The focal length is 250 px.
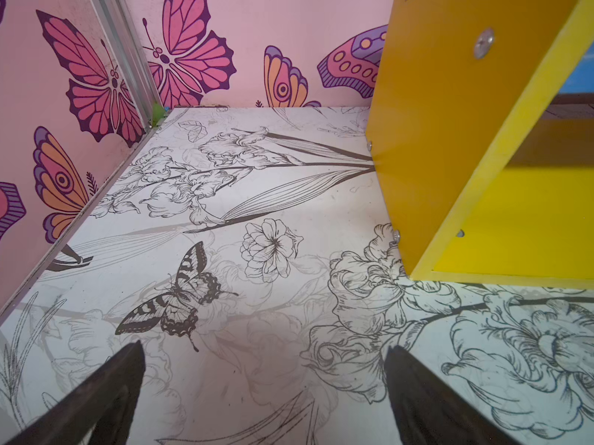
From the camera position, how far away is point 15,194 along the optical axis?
0.227 m

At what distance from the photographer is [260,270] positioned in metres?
0.209

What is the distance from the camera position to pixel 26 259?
244 mm

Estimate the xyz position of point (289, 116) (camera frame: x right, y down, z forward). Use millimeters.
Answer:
(-14, -150, 376)

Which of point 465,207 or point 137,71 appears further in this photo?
point 137,71

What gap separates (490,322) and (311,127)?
0.899 feet

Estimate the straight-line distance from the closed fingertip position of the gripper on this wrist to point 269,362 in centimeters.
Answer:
8.1

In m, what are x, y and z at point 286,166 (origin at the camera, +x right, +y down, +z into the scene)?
(-0.015, -0.063, 0.299)

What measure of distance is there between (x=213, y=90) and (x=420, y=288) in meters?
0.408

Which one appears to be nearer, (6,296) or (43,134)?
(6,296)

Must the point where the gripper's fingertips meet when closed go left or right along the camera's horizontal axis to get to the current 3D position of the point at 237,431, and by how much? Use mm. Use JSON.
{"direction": "left", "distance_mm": 21}

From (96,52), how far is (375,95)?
15.25 inches

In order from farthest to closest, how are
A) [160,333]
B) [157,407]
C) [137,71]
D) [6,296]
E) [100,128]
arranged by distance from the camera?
[137,71], [100,128], [6,296], [160,333], [157,407]

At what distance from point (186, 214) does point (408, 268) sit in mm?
207

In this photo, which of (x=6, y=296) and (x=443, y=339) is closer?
(x=443, y=339)

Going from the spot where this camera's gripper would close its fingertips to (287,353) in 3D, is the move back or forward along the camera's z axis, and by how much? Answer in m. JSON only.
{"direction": "forward", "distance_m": 0.075}

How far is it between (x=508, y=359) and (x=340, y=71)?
368 millimetres

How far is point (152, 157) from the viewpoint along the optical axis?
1.022 feet

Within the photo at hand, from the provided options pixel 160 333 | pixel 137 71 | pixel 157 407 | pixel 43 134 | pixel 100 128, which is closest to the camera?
pixel 157 407

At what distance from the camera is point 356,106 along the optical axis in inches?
16.60

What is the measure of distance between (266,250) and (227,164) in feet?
0.446

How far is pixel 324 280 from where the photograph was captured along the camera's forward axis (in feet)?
0.672

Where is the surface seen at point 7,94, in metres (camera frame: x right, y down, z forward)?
(-0.295, -0.123, 0.213)

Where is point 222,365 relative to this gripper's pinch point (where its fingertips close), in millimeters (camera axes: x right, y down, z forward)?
(-36, 40, 68)

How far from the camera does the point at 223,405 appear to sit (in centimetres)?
14.9

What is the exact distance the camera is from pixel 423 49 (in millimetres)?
183

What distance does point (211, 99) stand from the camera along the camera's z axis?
42.3 cm
